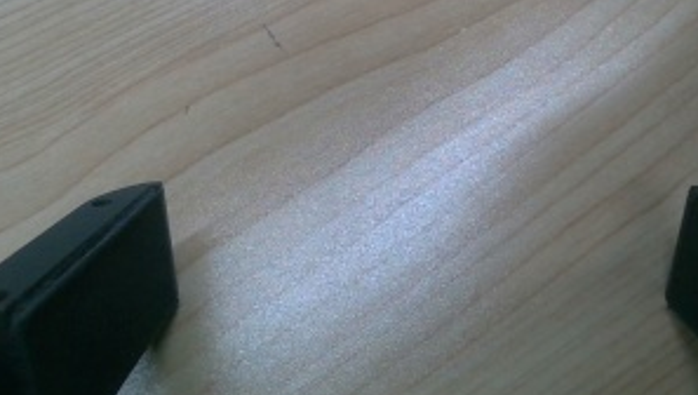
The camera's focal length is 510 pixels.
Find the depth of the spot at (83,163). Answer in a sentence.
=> Seen from the camera, the spot at (83,163) lies at a depth of 4.6 inches.
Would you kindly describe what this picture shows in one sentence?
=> It shows a close view of a light wood-grain surface with a bright patch of reflected light, and two black gripper fingers at the left and right edges.
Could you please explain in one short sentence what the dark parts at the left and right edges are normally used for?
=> They are gripper fingers, normally used for grasping and holding objects.
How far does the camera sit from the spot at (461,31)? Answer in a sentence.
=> The depth of the spot at (461,31) is 5.0 inches.
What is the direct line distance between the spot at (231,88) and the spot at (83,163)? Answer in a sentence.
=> The distance of the spot at (231,88) from the spot at (83,163) is about 1.5 inches.
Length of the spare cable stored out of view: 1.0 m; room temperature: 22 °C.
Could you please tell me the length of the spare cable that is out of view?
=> 1.0 m
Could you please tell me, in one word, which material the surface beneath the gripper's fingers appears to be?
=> Wood
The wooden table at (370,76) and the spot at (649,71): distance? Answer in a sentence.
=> The real-world distance between the wooden table at (370,76) and the spot at (649,71) is approximately 2.7 inches.
